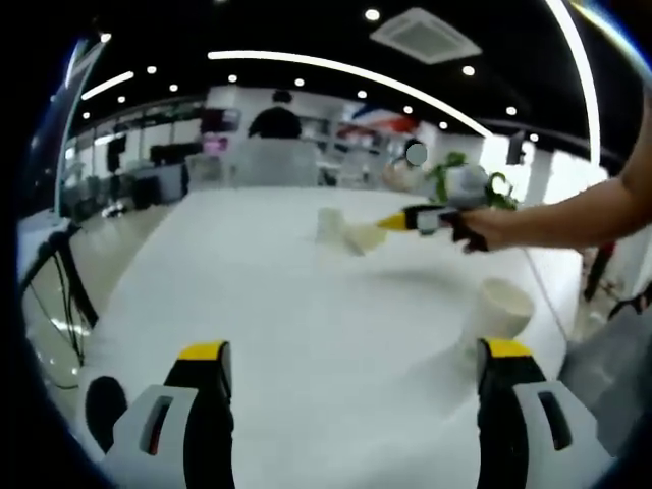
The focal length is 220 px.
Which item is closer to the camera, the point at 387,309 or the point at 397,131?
the point at 387,309

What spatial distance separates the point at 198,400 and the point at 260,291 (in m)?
0.256

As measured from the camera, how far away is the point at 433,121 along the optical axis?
5525 millimetres

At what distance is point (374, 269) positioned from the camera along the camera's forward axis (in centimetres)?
40.8

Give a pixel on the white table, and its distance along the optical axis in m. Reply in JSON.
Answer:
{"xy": [255, 306], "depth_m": 0.268}

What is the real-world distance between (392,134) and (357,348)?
6253 millimetres

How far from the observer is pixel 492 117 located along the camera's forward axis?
3.621 m

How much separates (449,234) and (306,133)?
15.919 feet

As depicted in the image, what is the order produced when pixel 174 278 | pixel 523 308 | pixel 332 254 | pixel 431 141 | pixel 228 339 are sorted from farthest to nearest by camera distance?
1. pixel 431 141
2. pixel 332 254
3. pixel 174 278
4. pixel 228 339
5. pixel 523 308

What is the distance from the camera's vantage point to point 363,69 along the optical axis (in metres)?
2.839

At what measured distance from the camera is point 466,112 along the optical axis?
414.7cm

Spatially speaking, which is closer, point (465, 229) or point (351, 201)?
point (465, 229)

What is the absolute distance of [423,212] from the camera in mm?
330

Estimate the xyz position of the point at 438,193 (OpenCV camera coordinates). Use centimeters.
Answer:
(38.0, -24.3, 83.9)

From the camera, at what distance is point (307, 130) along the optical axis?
449.6 centimetres

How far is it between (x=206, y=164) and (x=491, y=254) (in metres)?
2.122

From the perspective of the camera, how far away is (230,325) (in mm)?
227

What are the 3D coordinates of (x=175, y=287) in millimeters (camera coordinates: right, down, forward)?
(-269, 58, 257)
